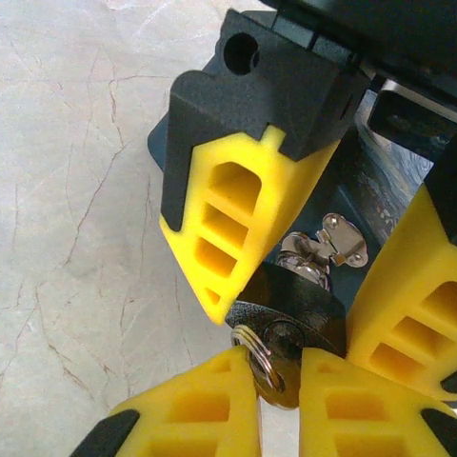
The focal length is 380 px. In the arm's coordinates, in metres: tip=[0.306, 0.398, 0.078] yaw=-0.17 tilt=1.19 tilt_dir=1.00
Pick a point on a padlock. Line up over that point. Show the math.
Padlock: pixel (291, 309)
Going straight down, the gripper lands at: (278, 370)
Error right in the picture ≈ -0.007 m, ignoring height (the point only appears right of the landing spot because of the viewpoint)
Error up in the picture ≈ 0.011 m
Picture right, in the arm's axes = (cos(yaw), sin(yaw)) = (cos(-0.17), sin(-0.17)) = (0.986, -0.169)
Picture up, in the arm's axes = (-sin(yaw), cos(yaw)) = (0.169, 0.986)
Move = error right × picture right + error up × picture up = -0.007 × (0.986, -0.169) + 0.011 × (0.169, 0.986) = (-0.005, 0.012) m
Goal = tip + move = (0.306, 0.398) + (-0.005, 0.012) = (0.301, 0.410) m
Distance to move = √((-0.005)² + 0.012²) = 0.013 m
Lined up before the move (within 0.02 m)? 0.013 < 0.02, so yes
